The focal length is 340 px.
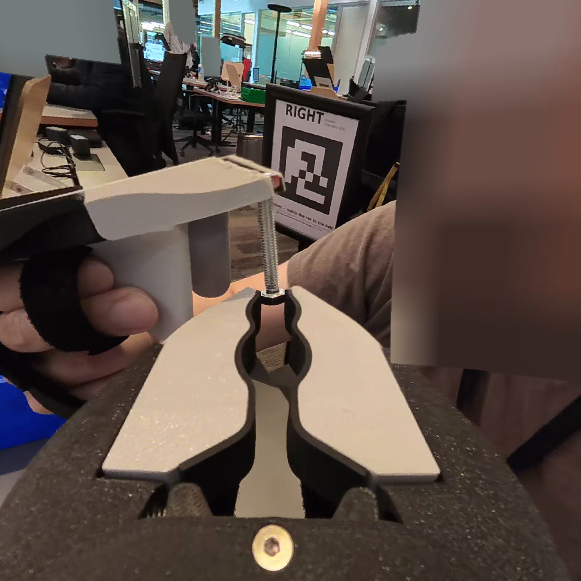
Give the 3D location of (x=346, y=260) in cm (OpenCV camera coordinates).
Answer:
(5.9, -3.0, 36.3)

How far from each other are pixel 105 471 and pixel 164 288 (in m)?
0.068

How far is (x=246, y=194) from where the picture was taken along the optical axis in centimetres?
10.7

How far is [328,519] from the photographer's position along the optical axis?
51 millimetres

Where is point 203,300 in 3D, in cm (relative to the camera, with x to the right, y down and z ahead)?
(-9.5, 1.1, 35.9)

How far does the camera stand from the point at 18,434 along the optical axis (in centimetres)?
30.3

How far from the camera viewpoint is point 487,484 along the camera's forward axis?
0.062 m

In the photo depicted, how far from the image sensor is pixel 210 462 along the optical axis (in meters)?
0.063

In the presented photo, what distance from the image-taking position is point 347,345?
3.81 inches

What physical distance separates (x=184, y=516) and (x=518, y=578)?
5.1 cm

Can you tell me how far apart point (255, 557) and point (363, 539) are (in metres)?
0.016

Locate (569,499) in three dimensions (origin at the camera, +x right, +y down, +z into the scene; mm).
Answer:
(206, 155, 248)

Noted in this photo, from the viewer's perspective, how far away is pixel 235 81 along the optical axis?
434.7 centimetres

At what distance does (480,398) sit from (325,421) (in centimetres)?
28.7

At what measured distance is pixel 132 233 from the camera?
0.102 m

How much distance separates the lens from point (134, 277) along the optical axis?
11.8 cm

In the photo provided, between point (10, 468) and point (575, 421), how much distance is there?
0.480m
